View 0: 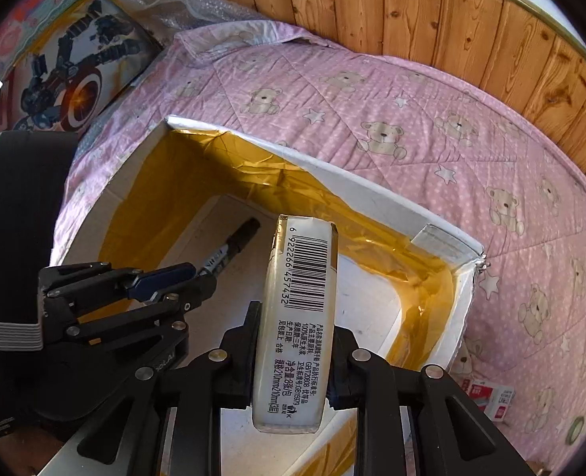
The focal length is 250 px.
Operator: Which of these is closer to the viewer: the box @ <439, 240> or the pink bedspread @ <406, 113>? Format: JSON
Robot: {"result": "box"}
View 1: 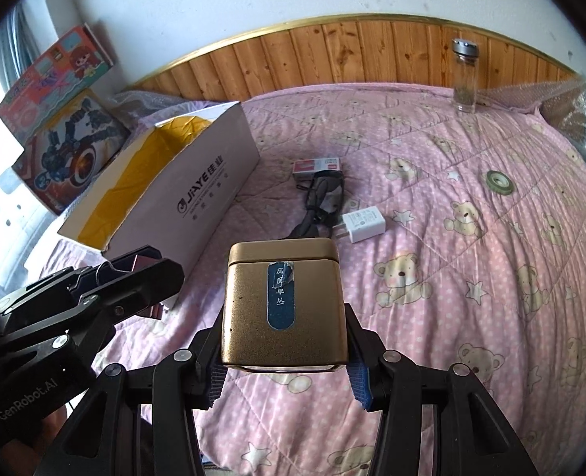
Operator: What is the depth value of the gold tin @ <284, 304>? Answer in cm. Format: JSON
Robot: {"result_cm": 8.5}
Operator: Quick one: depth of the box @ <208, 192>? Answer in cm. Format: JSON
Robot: {"result_cm": 31.1}
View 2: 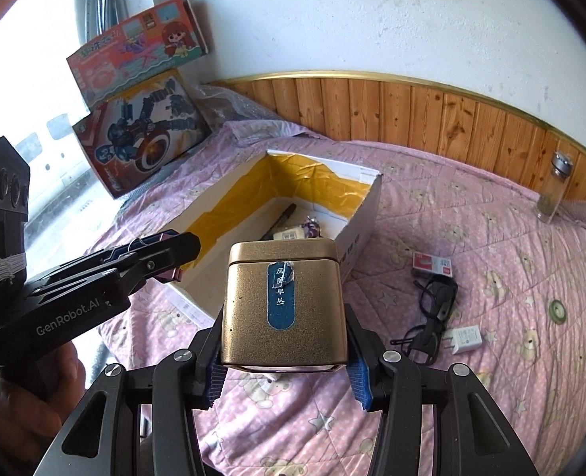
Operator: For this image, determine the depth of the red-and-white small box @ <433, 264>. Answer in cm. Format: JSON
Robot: {"result_cm": 33.4}
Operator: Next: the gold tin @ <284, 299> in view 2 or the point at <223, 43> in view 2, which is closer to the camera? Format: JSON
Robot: {"result": "gold tin @ <284, 299> in view 2"}
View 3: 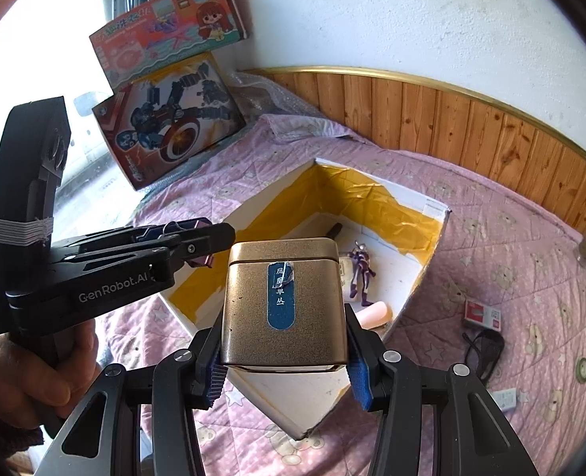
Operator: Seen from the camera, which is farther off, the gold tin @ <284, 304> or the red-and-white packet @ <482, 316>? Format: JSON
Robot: {"result": "red-and-white packet"}
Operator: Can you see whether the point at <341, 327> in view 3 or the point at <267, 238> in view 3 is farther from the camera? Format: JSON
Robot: {"result": "point at <267, 238> in view 3"}
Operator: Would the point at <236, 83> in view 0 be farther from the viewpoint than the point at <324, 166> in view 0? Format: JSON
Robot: {"result": true}
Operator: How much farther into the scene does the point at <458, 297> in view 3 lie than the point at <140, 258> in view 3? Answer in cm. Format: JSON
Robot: {"result_cm": 21.7}
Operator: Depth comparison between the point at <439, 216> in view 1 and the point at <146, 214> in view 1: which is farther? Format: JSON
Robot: {"result": "point at <439, 216> in view 1"}
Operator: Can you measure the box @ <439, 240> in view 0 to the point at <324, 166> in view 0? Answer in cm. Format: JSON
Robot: {"result_cm": 6.6}
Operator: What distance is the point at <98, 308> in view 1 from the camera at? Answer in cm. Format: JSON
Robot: {"result_cm": 6.7}
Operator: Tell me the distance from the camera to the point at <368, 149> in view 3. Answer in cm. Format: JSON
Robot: {"result_cm": 64.1}
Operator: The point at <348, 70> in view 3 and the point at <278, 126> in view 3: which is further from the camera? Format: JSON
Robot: {"result": "point at <278, 126> in view 3"}
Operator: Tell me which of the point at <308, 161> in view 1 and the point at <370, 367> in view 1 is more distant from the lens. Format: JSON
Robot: {"result": "point at <308, 161> in view 1"}
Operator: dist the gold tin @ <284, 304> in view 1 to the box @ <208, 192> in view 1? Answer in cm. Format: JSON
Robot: {"result_cm": 26.5}
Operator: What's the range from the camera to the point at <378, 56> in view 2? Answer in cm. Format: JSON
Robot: {"result_cm": 49.9}
